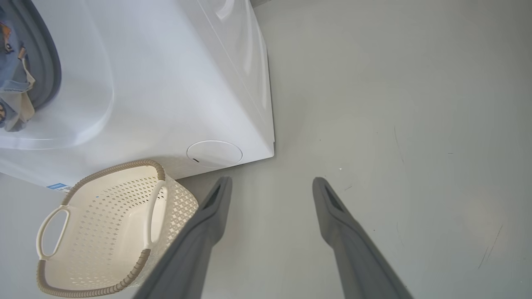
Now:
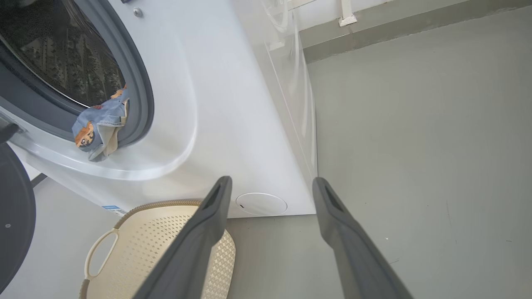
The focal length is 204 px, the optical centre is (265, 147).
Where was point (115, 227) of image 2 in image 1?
[63, 204]
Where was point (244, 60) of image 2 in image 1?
out of view
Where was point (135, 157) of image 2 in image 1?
[60, 120]
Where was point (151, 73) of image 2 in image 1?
out of view
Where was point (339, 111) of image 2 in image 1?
[292, 54]
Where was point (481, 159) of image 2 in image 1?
[424, 83]
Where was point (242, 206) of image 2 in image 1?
[196, 160]
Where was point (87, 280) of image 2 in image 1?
[43, 261]
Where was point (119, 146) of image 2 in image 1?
[35, 108]
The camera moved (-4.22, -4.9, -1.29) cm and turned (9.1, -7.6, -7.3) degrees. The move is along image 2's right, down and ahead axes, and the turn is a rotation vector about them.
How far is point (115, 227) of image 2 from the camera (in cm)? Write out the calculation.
In image 1: (63, 204)
Lens distortion: too large to triangulate
Depth ≈ 46.2 cm
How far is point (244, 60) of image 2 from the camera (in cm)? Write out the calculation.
In image 1: out of view, so can't triangulate
Depth ≈ 19.7 cm
